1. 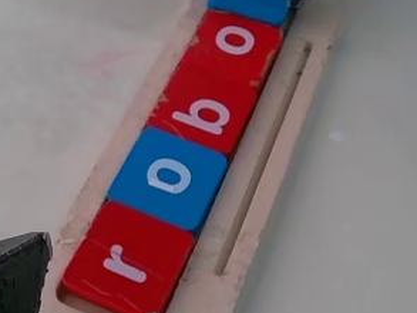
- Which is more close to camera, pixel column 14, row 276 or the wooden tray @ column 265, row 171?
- Pixel column 14, row 276
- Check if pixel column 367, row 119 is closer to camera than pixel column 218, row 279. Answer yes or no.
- No
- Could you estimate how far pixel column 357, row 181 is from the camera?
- Around 20.4 centimetres
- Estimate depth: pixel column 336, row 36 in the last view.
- Around 24.2 centimetres
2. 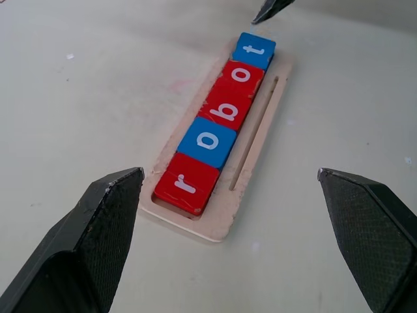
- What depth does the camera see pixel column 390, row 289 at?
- Around 6.4 centimetres
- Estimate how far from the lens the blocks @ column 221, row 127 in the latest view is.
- Around 17.9 centimetres
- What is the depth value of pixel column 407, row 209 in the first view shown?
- Around 19.9 centimetres
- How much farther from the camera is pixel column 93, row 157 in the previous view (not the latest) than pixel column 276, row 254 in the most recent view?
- 5.1 centimetres
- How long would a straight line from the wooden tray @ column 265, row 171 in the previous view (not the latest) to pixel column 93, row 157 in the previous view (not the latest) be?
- Around 6.1 centimetres
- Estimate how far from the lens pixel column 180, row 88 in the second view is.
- Around 20.8 centimetres
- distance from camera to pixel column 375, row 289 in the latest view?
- Around 7.0 centimetres
